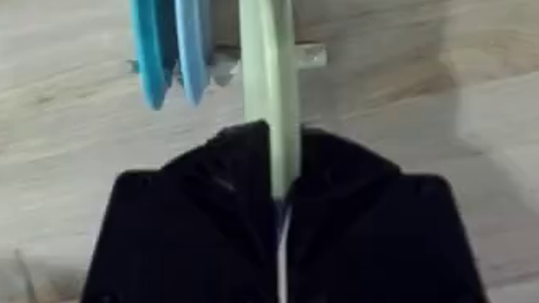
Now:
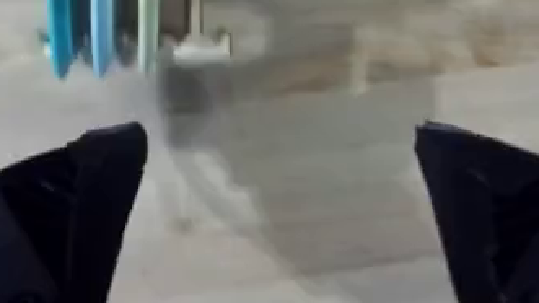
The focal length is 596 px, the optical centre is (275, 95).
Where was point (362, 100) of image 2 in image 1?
[482, 100]
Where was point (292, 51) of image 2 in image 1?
[398, 52]
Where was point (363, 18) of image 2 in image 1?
[477, 8]
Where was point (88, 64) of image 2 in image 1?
[182, 89]
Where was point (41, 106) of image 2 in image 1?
[144, 132]
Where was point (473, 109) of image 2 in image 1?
out of view
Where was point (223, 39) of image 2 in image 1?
[323, 47]
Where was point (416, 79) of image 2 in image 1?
out of view
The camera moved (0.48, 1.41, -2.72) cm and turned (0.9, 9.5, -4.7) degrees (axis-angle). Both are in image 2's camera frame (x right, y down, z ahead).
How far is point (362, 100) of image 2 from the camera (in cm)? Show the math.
Same point in image 1: (482, 100)
Lens distortion: small
Without the rotation = (482, 100) rotated by (-0.9, -9.5, 4.7) degrees = (375, 121)
Shift in y = 121 - 100 = 21 px
Pixels from centre = 121 - 95 = 26 px
Depth = (focal length * move down - pixels from centre * move ahead) / shift = (596 * 1.41 - 26 * (-2.72)) / 21 = (840.36 - (-70.72)) / 21 = 911.08 / 21 = 43.4 cm
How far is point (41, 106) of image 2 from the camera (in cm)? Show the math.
Same point in image 1: (144, 132)
Lens distortion: small
Without the rotation = (144, 132) rotated by (-0.9, -9.5, 4.7) degrees = (32, 128)
Shift in y = 128 - 106 = 22 px
Pixels from centre = 128 - 95 = 33 px
Depth = (focal length * move down - pixels from centre * move ahead) / shift = (596 * 1.41 - 33 * (-2.72)) / 22 = (840.36 - (-89.76)) / 22 = 930.12 / 22 = 42.3 cm
